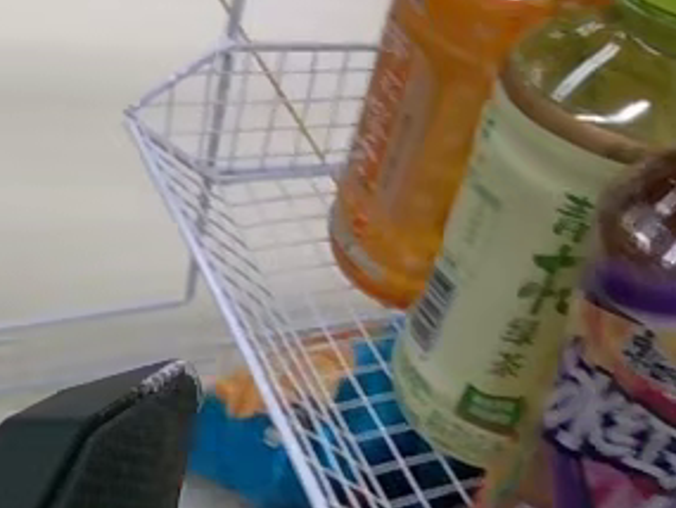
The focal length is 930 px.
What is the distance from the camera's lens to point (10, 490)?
0.07 metres

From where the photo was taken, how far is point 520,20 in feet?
0.88

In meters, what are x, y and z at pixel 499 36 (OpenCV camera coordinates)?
(0.047, -0.063, 0.270)

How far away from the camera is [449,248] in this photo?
25.9cm

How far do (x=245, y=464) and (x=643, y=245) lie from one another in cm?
20.8

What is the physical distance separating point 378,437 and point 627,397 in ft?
0.58

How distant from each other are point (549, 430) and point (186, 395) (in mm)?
122

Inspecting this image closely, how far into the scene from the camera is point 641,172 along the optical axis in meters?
0.19

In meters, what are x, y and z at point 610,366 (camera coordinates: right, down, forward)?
(0.055, 0.023, 0.182)

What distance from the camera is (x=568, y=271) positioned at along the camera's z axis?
0.758ft

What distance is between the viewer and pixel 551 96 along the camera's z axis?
0.717 feet

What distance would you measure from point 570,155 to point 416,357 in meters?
0.09

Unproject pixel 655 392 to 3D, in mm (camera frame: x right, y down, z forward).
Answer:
(62, 27, 176)

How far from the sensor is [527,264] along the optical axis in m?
0.24

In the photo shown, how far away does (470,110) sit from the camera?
0.933ft

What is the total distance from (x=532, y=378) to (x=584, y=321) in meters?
0.07

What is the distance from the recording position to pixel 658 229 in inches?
6.95

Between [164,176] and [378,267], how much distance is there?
0.256ft
